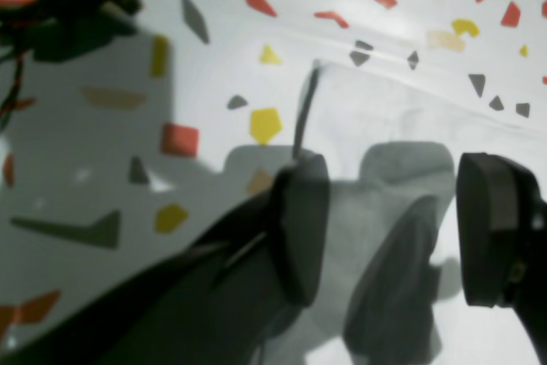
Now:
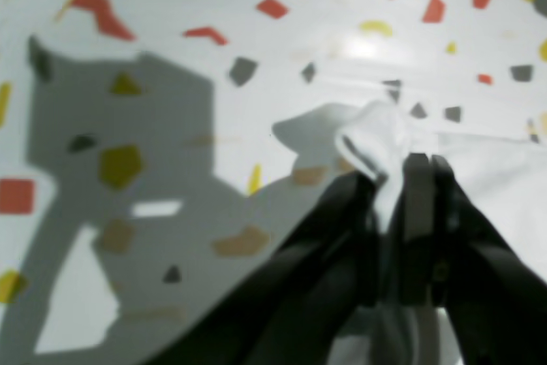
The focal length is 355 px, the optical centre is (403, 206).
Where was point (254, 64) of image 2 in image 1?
[370, 48]
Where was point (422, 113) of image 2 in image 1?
[499, 106]
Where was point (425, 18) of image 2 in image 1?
[504, 22]
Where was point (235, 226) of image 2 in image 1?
[352, 187]
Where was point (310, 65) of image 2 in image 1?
[414, 54]
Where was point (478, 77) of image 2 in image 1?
[543, 79]
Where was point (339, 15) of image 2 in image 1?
[438, 13]
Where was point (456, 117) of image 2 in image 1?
[525, 113]
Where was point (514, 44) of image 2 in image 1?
out of view
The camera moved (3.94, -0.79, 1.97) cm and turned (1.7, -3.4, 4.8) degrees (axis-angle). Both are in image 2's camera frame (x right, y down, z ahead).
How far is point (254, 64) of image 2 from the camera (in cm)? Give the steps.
Same point in image 1: (370, 48)
Lens distortion: small
Corrected for the turn = (370, 48) rotated by (-1.7, 3.4, -4.8) degrees = (379, 64)
Parallax in x = 379 - 254 = 125 px
Pixels from centre = 379 - 403 = -24 px
Depth = (focal length * move right - pixels from centre * move ahead) / parallax = (355 * 3.94 - (-24) * 1.97) / 125 = (1398.7 - (-47.28)) / 125 = 1445.98 / 125 = 11.6 cm
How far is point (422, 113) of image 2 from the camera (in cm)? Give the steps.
Same point in image 1: (499, 106)
Lens distortion: small
Corrected for the turn = (499, 106) rotated by (-1.7, 3.4, -4.8) degrees = (513, 107)
Parallax in x = 513 - 422 = 91 px
Pixels from centre = 513 - 403 = 110 px
Depth = (focal length * move right - pixels from centre * move ahead) / parallax = (355 * 3.94 - 110 * 1.97) / 91 = (1398.7 - 216.7) / 91 = 1182 / 91 = 13.0 cm
